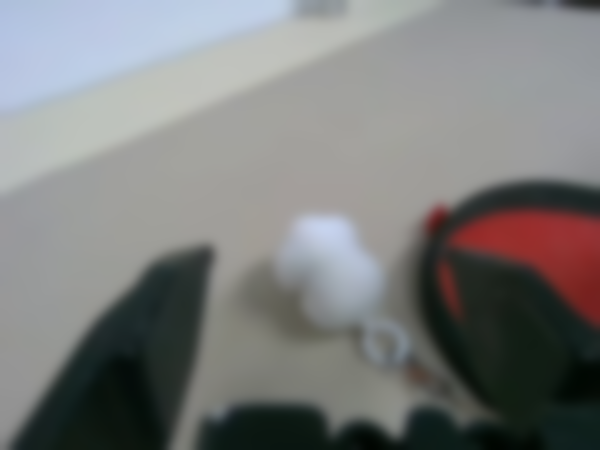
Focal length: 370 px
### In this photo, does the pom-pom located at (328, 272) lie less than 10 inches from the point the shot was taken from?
yes

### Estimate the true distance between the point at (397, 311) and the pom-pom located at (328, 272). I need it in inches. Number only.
2.2

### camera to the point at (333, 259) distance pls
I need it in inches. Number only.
7.2

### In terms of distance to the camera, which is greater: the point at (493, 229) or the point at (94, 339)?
point at (493, 229)

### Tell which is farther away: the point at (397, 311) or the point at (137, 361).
point at (397, 311)

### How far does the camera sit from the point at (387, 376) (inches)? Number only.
7.1

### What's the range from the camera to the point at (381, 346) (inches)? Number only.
7.6

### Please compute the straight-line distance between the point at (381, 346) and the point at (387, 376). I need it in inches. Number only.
0.6

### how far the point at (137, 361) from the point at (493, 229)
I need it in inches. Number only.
9.5

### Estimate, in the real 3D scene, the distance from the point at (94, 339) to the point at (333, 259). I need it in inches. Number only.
5.1

